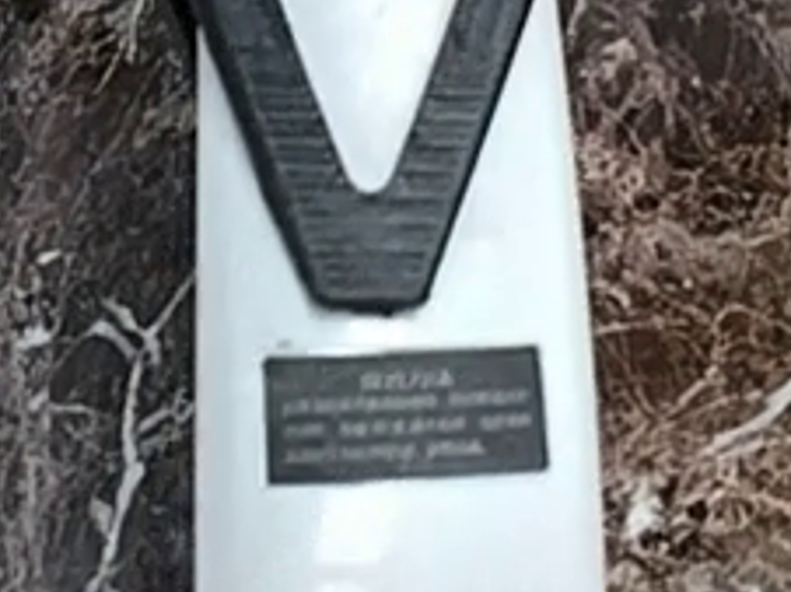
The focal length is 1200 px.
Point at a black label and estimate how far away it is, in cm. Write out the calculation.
Pixel: (411, 415)
Opposite edges: (266, 423), (542, 411)
Span in pixels = √((542 − 266)² + (423 − 411)²) = 276 px
Real span ≈ 3.6 cm
Distance = focal length × real span / span in pixels = 1200 × 3.6 / 276 = 15.7 cm
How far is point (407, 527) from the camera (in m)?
0.147
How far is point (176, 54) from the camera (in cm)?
44.7
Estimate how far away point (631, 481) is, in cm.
30.0
